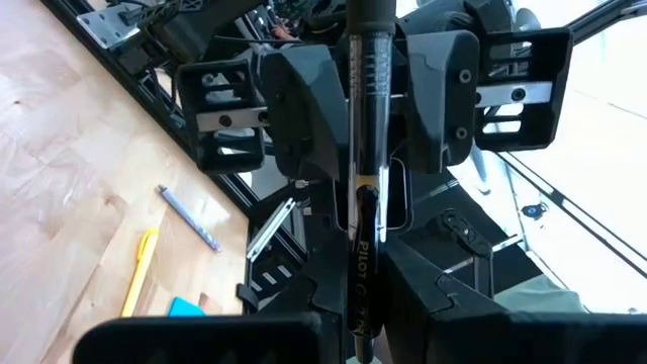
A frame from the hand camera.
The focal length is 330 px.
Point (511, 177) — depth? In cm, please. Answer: 352 cm
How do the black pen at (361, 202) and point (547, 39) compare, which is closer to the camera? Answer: The black pen at (361, 202)
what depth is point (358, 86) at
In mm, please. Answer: 77 mm
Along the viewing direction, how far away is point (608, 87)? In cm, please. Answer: 287 cm
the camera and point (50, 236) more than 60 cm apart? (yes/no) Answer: No
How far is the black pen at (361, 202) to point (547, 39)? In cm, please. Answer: 14 cm
